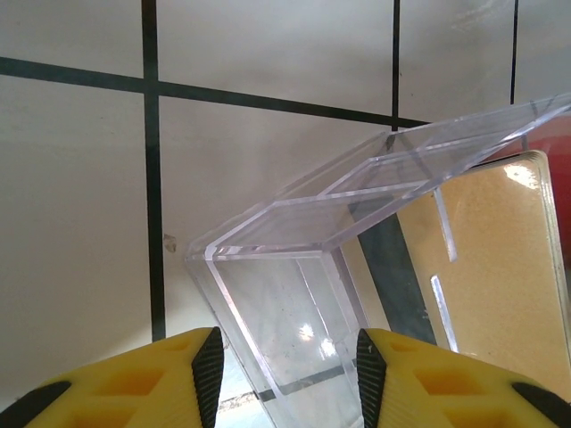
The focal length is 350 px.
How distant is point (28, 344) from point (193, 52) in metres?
0.09

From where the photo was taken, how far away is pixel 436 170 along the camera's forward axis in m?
0.09

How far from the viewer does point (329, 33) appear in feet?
0.42

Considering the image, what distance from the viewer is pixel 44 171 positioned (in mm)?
86

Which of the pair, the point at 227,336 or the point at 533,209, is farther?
the point at 227,336

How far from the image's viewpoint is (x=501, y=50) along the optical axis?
7.55 inches

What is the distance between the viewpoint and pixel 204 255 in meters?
0.11

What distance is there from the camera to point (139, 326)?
0.10 metres

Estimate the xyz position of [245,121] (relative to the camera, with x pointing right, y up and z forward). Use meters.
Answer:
(-0.012, 0.030, 0.114)

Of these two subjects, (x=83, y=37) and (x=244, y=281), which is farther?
(x=244, y=281)

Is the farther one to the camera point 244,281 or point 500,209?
point 244,281

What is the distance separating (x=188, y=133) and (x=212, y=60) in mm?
24

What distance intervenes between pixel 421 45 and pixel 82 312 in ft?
0.55

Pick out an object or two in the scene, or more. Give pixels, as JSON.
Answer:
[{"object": "clear tray", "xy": [285, 313]}]

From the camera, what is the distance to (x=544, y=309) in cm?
9.8

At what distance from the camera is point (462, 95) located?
0.576ft

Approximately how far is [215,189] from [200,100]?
0.089ft

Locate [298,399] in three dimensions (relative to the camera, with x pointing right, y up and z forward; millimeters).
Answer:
(5, -68, 129)
